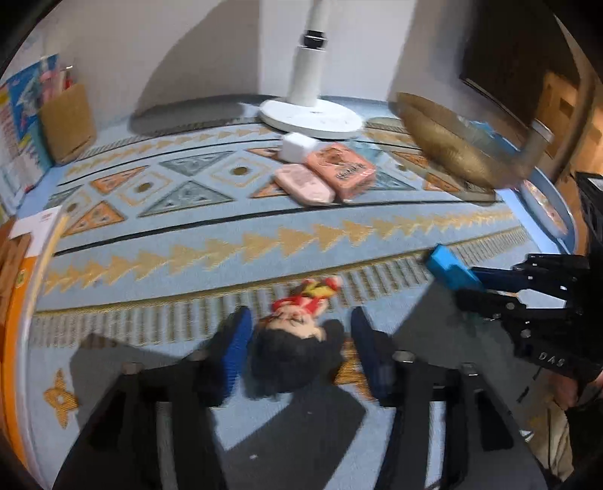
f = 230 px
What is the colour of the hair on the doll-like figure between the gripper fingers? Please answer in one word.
Black
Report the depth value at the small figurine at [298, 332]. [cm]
10.0
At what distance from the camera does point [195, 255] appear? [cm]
14.9
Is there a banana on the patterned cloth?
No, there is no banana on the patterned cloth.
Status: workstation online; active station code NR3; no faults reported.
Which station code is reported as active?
The active station code is NR3.
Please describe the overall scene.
A table is covered with a patterned cloth bearing rows of triangles and other geometric motifs. A small doll-like figure lies between two dark gripper fingers in the foreground, while small pink and white objects rest near a round white base further back. A metallic bowl-shaped vessel stands towards the right, and another black gripper with a blue tip reaches in from the right side.
